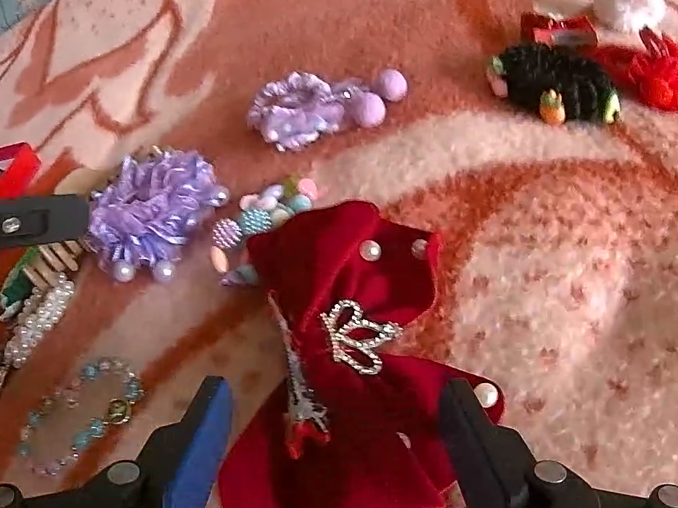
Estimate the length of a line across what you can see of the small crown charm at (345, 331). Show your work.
Real size ~ 1.9 cm
Opposite edges: (320, 317), (376, 348)
Apparent size = sqrt((376 - 320)**2 + (348 - 317)**2) = 64 px
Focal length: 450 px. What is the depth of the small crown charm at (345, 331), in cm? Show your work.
Depth = focal length * real size / apparent size = 450 * 1.9 / 64 = 13.4 cm
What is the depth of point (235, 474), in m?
0.118
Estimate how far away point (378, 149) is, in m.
0.212
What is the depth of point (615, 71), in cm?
18.7
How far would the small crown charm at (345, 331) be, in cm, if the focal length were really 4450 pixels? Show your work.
Depth = focal length * real size / apparent size = 4450 * 1.9 / 64 = 132.1 cm
